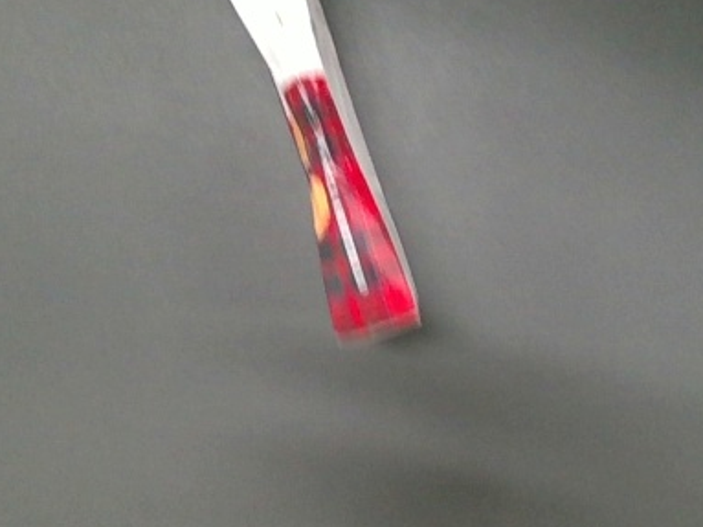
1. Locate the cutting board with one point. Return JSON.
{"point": null}
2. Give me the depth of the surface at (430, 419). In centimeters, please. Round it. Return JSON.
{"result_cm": 44}
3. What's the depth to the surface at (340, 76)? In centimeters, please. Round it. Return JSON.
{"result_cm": 41}
